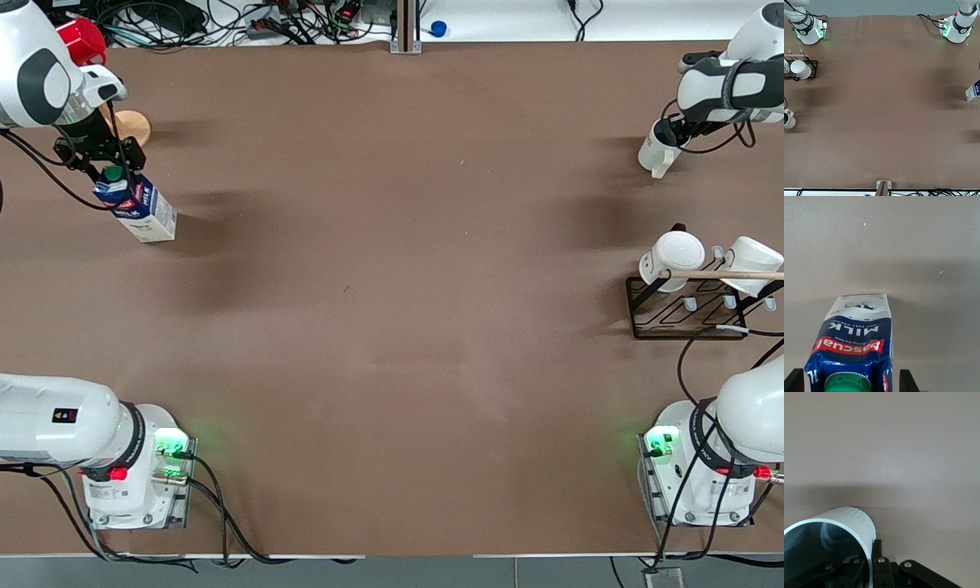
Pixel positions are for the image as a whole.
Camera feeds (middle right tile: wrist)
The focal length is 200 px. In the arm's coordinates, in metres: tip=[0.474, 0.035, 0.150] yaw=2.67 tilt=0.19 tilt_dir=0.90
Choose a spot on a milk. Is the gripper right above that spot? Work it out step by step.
Milk: at (852, 337)
Going straight down, the gripper lands at: (851, 383)
Error right in the image ≈ 0.001 m
Error up in the image ≈ 0.038 m
Image right, in the arm's axes = (cos(yaw), sin(yaw)) = (cos(2.67), sin(2.67)) = (-0.891, 0.454)
Image up, in the arm's axes = (-sin(yaw), cos(yaw)) = (-0.454, -0.891)
Move = error right * image right + error up * image up = 0.001 * (-0.891, 0.454) + 0.038 * (-0.454, -0.891) = (-0.018, -0.033) m
Goal = tip + move = (0.474, 0.035) + (-0.018, -0.033) = (0.456, 0.002) m
Distance to move = sqrt((-0.018)^2 + (-0.033)^2) = 0.038 m
Lined up (within 0.02 m)? 0.038 >= 0.02, so no
